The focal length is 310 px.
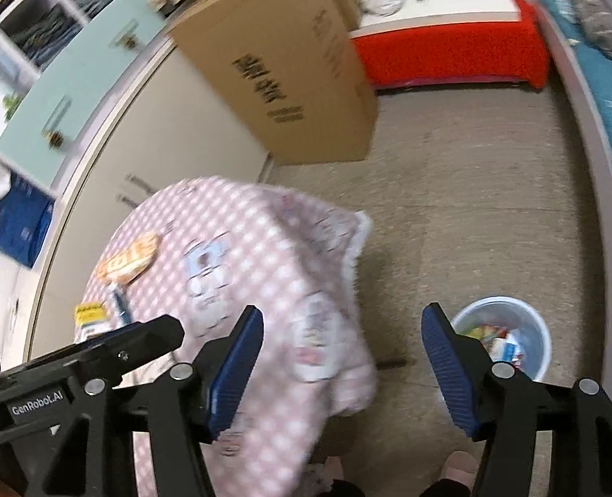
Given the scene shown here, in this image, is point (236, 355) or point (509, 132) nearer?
point (236, 355)

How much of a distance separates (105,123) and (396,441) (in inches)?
51.70

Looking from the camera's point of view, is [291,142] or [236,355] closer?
[236,355]

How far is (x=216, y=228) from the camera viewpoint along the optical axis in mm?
403

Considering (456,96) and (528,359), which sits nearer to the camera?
(528,359)

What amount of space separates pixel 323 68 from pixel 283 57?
0.426 ft

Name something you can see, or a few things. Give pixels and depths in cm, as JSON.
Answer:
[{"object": "pale blue wastebasket", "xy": [542, 338], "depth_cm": 51.4}]

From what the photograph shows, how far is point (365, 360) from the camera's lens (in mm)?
315

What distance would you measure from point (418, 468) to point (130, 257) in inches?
35.57

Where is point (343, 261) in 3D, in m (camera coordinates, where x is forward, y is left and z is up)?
(0.600, -0.071, -0.025)

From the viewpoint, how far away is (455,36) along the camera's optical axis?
0.872 meters

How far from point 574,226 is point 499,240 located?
0.913 ft

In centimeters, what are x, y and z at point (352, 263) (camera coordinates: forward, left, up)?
(61.7, -9.2, -2.9)

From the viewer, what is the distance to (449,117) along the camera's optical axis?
1.118 meters

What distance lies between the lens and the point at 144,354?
5.00 inches

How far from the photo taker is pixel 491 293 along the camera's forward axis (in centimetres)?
81.4

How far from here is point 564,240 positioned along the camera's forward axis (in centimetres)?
74.0

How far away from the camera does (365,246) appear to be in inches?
42.45
